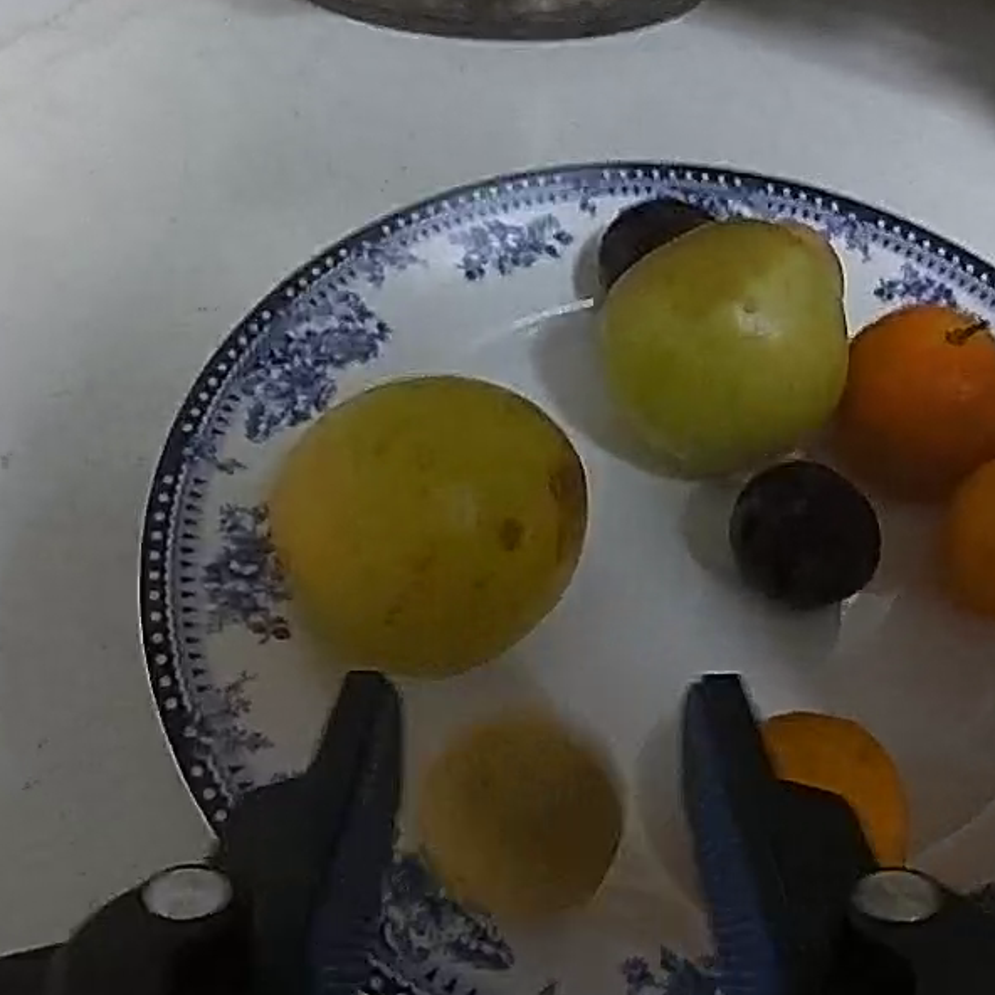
Query: Between the small round fruit at <800, 523> and the yellow fruit at <725, 350>, how far is it, in cm? Answer in JSON.
Result: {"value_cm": 3.3}
Query: To grasp the small round fruit at <800, 523>, what opening width is needed, in cm? Answer in JSON.
Result: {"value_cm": 2.7}
Query: Does the yellow fruit at <725, 350> measure less than 7 centimeters from side to side? Answer in JSON.
Result: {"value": true}
